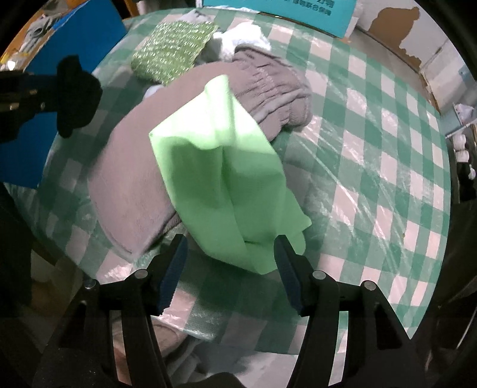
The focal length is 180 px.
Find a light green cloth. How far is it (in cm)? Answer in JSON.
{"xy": [222, 171], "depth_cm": 11.7}
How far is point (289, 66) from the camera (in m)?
0.112
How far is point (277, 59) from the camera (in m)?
0.112
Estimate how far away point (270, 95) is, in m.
0.121
